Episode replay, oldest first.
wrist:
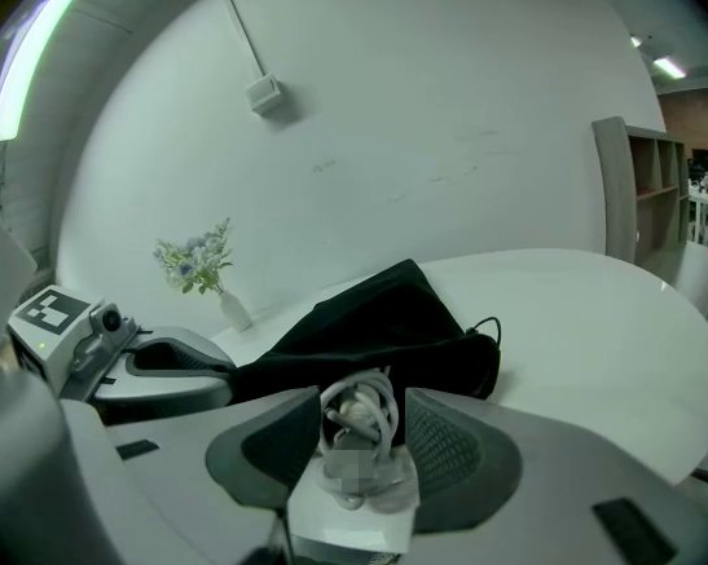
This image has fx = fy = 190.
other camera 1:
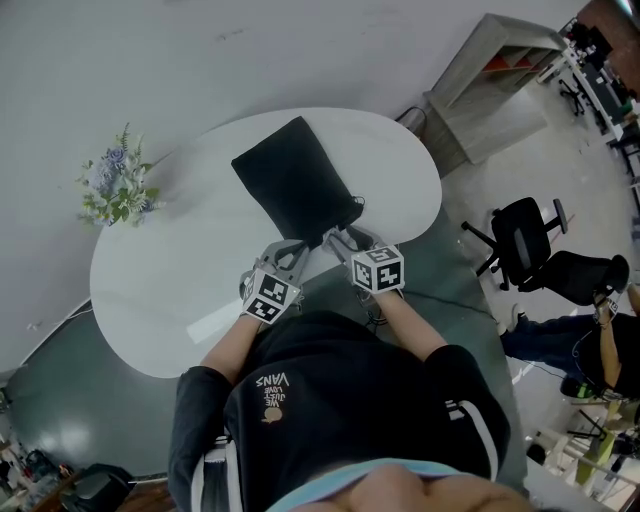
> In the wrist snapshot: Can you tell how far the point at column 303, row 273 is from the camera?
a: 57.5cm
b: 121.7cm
a
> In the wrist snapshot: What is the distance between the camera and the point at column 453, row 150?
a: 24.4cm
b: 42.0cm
b
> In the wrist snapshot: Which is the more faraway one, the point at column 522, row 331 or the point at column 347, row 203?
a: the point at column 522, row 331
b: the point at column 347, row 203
b
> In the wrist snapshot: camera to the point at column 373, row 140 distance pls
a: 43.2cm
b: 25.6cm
a
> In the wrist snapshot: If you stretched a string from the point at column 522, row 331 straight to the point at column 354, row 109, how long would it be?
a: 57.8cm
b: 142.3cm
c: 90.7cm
a
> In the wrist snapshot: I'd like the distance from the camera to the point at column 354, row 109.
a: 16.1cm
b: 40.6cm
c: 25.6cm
b
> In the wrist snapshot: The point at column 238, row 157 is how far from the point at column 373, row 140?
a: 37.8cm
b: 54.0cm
a
